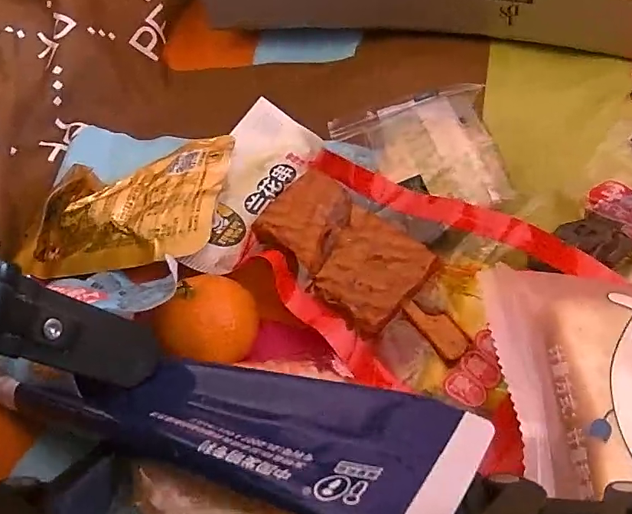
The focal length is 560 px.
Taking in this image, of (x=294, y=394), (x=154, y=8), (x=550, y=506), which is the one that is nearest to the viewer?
(x=550, y=506)

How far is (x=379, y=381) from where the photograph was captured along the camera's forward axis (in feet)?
0.570

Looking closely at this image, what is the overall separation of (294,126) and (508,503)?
18.1 cm

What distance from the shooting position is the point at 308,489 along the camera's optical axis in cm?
10.1

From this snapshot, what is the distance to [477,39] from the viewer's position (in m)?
0.272

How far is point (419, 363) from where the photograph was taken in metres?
0.175

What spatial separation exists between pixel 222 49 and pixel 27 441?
24.7 centimetres

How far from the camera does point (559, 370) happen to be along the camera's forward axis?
13.9 cm

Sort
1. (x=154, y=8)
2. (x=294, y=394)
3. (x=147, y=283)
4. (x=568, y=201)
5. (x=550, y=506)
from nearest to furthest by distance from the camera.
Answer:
(x=550, y=506) < (x=294, y=394) < (x=147, y=283) < (x=568, y=201) < (x=154, y=8)

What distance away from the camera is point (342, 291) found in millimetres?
190

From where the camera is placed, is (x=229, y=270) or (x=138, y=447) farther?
(x=229, y=270)

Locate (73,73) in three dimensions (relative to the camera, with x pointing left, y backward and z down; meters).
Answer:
(0.130, -0.281, -0.104)

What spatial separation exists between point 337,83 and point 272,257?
11.5 centimetres

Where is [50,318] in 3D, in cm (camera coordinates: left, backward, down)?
(6.0, -11.8, 1.3)

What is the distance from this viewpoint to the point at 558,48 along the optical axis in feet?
0.849

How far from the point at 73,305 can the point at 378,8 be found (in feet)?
0.722

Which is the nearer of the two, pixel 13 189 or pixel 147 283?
pixel 147 283

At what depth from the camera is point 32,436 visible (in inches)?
6.35

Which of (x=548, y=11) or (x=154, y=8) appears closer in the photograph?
(x=548, y=11)

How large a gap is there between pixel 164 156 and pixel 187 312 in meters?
0.108

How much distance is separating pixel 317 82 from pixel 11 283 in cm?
21.4

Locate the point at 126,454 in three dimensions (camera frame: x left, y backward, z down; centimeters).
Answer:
(4.4, -12.3, 4.6)

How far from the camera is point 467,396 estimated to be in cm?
16.4
